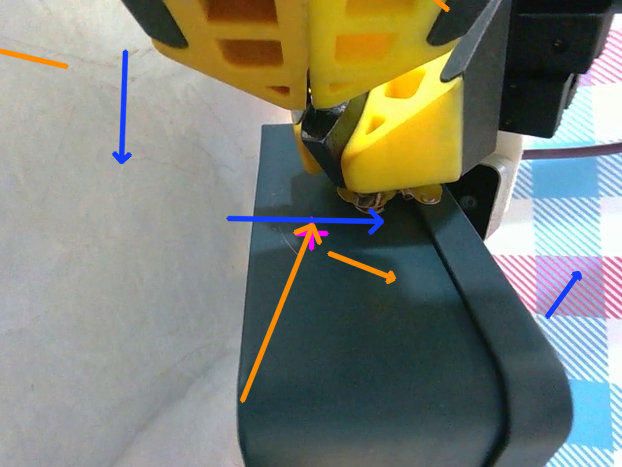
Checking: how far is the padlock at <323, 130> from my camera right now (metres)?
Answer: Approximately 0.102m
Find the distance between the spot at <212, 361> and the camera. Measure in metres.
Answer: Approximately 0.202m
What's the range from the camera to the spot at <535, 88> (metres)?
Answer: Approximately 0.140m
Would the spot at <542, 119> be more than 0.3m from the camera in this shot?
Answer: No
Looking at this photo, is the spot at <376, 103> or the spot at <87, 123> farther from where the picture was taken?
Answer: The spot at <87, 123>
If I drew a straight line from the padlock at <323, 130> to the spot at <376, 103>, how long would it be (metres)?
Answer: Approximately 0.019m
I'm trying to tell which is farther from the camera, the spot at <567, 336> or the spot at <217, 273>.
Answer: The spot at <567, 336>
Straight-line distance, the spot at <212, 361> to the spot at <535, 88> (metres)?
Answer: Approximately 0.193m
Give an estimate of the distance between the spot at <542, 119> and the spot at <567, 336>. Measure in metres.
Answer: Approximately 0.527m
